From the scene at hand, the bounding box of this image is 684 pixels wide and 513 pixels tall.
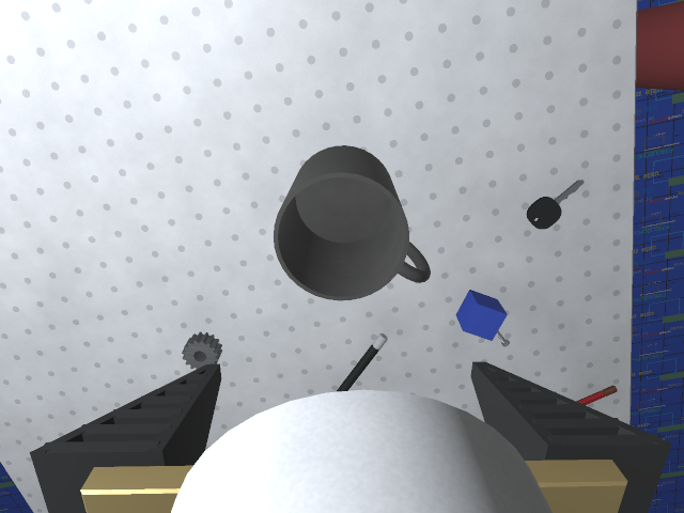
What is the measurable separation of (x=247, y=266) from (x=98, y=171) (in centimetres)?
15.2

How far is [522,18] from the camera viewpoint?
13.82 inches

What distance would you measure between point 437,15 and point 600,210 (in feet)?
0.72

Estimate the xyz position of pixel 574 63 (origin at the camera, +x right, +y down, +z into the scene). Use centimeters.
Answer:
(18.3, -15.2, 36.2)

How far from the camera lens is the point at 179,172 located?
0.40m

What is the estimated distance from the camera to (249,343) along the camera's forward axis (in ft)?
1.52

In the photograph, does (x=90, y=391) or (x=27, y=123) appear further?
(x=90, y=391)

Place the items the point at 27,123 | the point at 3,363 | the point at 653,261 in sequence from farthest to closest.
the point at 653,261
the point at 3,363
the point at 27,123

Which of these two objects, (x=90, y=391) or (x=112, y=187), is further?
(x=90, y=391)

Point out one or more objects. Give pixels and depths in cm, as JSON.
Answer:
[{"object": "key", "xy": [549, 208], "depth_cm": 40.3}, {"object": "gear", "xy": [202, 351], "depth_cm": 44.8}, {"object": "bolt", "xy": [502, 339], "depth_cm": 45.1}, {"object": "mug", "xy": [344, 228], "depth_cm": 41.2}, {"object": "pen", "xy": [362, 362], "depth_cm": 46.0}, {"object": "block", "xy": [481, 315], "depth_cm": 41.4}]

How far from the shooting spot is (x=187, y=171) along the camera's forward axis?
399 mm

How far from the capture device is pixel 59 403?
49.6 cm

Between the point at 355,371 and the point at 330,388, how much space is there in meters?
0.04

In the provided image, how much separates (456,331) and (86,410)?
0.41m

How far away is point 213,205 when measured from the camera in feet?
1.35

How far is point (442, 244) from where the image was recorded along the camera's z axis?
0.42 metres

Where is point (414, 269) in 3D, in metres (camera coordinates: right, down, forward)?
(0.052, 0.010, 0.328)

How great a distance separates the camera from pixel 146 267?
43.4 cm
